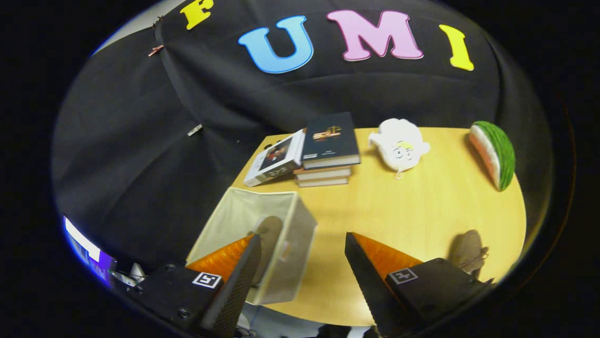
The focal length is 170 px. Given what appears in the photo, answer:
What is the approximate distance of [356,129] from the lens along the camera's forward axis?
0.713m

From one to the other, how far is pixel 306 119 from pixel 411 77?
54.8 centimetres

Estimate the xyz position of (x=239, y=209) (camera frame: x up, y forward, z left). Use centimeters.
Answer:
(-12.6, 43.8, 16.6)

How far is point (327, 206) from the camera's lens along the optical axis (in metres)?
0.472

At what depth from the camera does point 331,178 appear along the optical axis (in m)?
0.507

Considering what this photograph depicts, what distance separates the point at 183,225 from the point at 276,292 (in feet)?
2.952

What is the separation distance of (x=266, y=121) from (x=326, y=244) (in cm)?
73.7

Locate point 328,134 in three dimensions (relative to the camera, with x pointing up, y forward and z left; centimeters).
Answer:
(12.4, 52.9, -8.8)

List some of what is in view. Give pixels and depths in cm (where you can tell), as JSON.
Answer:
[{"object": "box", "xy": [299, 226], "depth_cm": 32.8}, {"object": "white plush toy", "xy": [400, 144], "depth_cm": 42.1}, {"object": "watermelon slice", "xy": [493, 154]}, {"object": "table", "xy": [415, 209], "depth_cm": 35.8}]

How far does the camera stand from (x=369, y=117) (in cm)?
71.5

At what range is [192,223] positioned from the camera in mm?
869

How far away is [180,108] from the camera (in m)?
0.823

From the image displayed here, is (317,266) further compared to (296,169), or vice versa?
(296,169)

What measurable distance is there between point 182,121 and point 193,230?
2.542 ft

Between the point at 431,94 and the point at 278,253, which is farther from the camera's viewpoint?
the point at 431,94

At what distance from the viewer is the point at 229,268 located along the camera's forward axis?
3.36 inches

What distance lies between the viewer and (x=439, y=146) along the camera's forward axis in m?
0.463

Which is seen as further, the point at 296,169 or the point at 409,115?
the point at 409,115
